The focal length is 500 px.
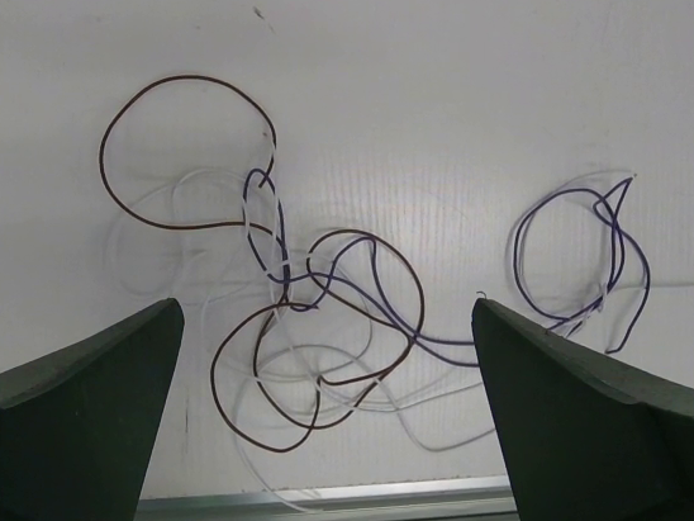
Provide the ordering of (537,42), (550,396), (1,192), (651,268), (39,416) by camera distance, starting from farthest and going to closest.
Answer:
(651,268), (537,42), (1,192), (550,396), (39,416)

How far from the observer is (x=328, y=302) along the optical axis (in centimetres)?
28.6

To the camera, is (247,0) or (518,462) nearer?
(518,462)

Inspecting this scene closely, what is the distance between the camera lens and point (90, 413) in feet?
0.30

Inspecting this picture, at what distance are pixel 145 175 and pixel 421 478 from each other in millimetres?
243

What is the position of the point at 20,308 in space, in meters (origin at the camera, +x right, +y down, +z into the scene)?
(-0.179, 0.027, 0.259)

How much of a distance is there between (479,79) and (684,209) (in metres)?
0.16

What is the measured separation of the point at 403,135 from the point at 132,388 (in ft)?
0.70

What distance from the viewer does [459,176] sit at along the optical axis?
290 mm

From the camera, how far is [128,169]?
262mm

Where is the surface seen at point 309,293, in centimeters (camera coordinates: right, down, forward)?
(-2.4, 1.9, 28.3)

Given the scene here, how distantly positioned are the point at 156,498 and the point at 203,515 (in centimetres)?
2.9

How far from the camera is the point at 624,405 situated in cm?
7.5

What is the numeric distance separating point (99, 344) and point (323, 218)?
7.34 inches

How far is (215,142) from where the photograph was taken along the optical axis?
0.27m

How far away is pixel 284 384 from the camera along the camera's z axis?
287 millimetres

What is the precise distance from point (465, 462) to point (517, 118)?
0.21m

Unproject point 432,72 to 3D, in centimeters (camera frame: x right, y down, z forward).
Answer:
(4.7, -10.6, 28.2)

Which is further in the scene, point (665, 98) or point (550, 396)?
point (665, 98)

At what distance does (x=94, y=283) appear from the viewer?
26.4 centimetres

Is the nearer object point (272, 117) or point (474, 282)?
point (272, 117)

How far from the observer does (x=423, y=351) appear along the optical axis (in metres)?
0.30

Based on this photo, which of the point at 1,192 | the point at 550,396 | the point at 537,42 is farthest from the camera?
the point at 537,42
